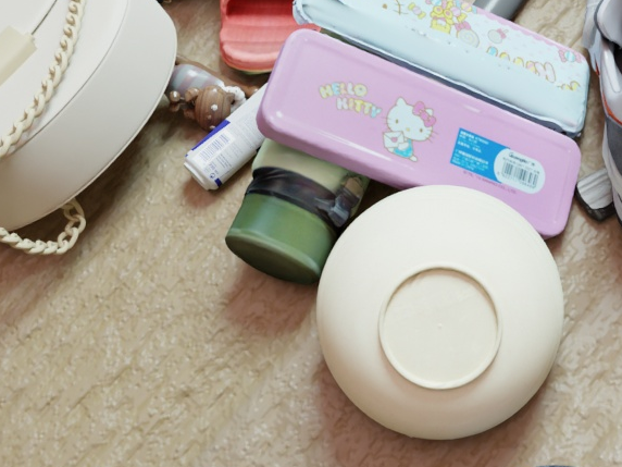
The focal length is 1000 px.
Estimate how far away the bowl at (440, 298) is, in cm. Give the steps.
Edges: (440, 186), (440, 440)
Physical size ≈ 14.5 cm
Apparent size = 440 - 186 = 254 px
Depth = focal length · physical size / apparent size = 1000 · 14.5 / 254 = 57.1 cm
